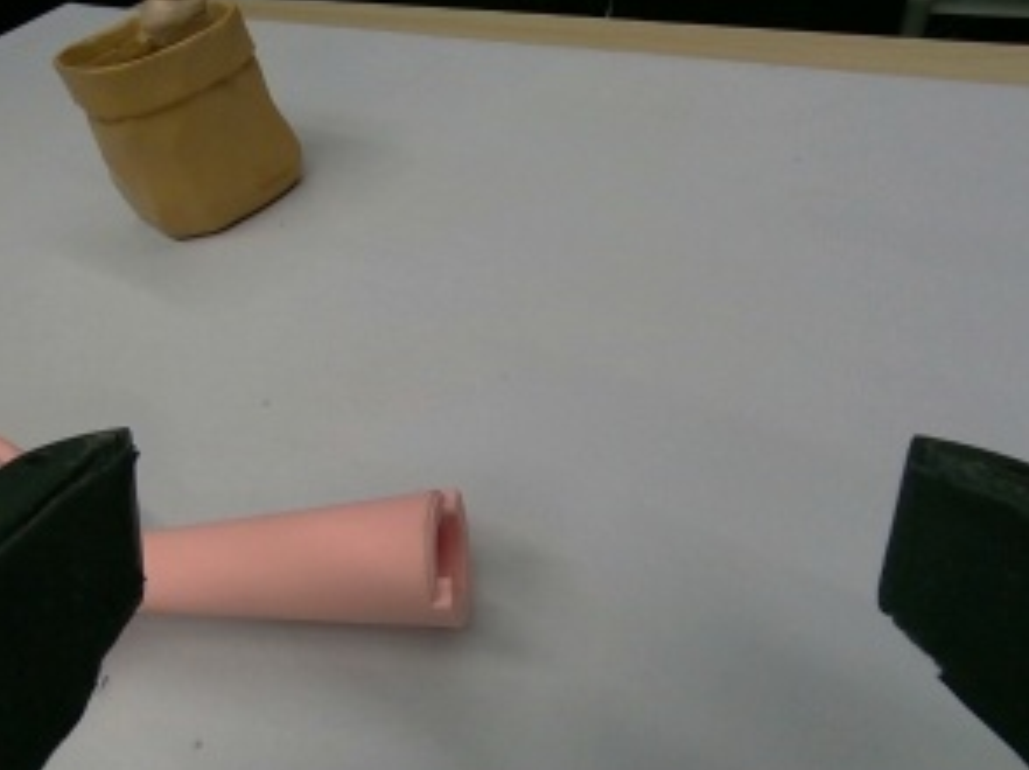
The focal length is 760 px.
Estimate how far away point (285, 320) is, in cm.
28.4
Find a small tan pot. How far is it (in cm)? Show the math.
Pixel: (201, 145)
Endpoints: (104, 156), (263, 82)
Apparent size = sqrt((263 - 104)^2 + (156 - 82)^2) = 175 px
True size ≈ 7.3 cm
Depth = focal length * true size / apparent size = 760 * 7.3 / 175 = 31.7 cm
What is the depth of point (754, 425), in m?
0.208
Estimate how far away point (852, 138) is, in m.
0.301
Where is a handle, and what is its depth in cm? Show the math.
Pixel: (355, 561)
Endpoints: (306, 512), (306, 617)
Apparent size = 617 - 512 = 105 px
True size ≈ 2.4 cm
Depth = focal length * true size / apparent size = 760 * 2.4 / 105 = 17.4 cm
